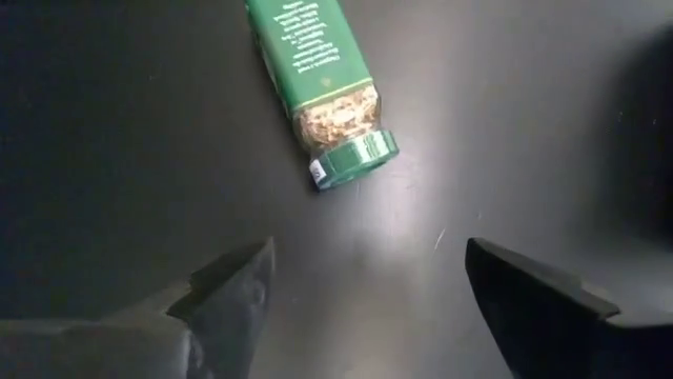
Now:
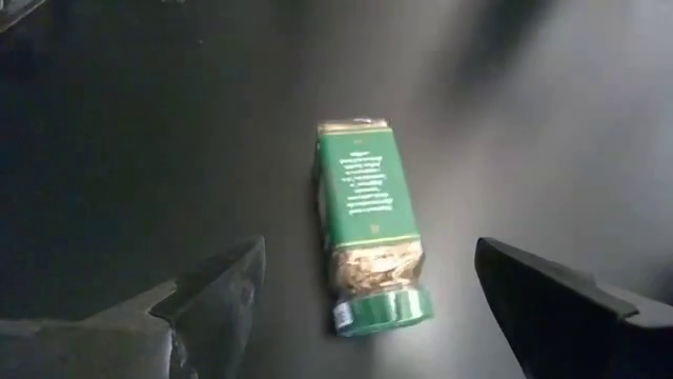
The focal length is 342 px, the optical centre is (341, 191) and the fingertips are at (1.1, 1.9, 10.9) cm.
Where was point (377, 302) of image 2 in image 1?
[346, 151]
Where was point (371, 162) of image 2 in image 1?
[308, 12]
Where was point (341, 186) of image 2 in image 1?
[283, 46]
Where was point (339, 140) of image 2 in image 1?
out of view
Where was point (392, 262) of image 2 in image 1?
[352, 111]
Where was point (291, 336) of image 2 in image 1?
[278, 200]
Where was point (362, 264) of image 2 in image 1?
[323, 120]
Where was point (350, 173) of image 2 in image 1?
[289, 29]
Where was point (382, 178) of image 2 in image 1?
[322, 27]
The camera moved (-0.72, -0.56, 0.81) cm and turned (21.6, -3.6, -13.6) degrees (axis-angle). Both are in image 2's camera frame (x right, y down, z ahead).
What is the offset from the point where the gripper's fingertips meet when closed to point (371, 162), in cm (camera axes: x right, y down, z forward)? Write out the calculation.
Match in image 1: (308, 12)
Lens distortion: small
With the camera's turn undone = (308, 12) rotated by (-21.6, 3.6, 13.6) degrees = (356, 154)
Parallax in x = 356 - 371 = -15 px
Pixels from centre = 356 - 341 = 15 px
Depth = (focal length · move right - pixels from centre · move ahead) / parallax = (342 · (-0.72) - 15 · 0.81) / (-15) = (-246.24 - 12.15) / (-15) = -258.39 / (-15) = 17.2 cm
Right of the camera = (x - centre x) · depth / focal length = (371 - 341) · 17.2 / 342 = 1.5 cm
Down from the camera = (y - centre y) · depth / focal length = (162 - 191) · 17.2 / 342 = -1.5 cm
From the fingertips = (right, down, depth) - fingertips = (1.5, -1.5, 17.2) - (1.1, 1.9, 10.9) = (0.4, -3.4, 6.3) cm
Is that point where the fingertips would close? no
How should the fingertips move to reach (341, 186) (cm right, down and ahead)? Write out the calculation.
Match in image 1: (283, 46)
Lens distortion: small
With the camera's turn undone = (283, 46) rotated by (-21.6, 3.6, 13.6) degrees = (327, 176)
Parallax in x = 327 - 341 = -14 px
Pixels from centre = 327 - 341 = -14 px
Depth = (focal length · move right - pixels from centre · move ahead) / parallax = (342 · (-0.72) - (-14) · 0.81) / (-14) = (-246.24 - (-11.34)) / (-14) = -234.9 / (-14) = 16.8 cm
Right of the camera = (x - centre x) · depth / focal length = (341 - 341) · 16.8 / 342 = 0.0 cm
Down from the camera = (y - centre y) · depth / focal length = (186 - 191) · 16.8 / 342 = -0.2 cm
From the fingertips = (right, down, depth) - fingertips = (0.0, -0.2, 16.8) - (1.1, 1.9, 10.9) = (-1.1, -2.1, 5.9) cm
Is that point where the fingertips would close? no
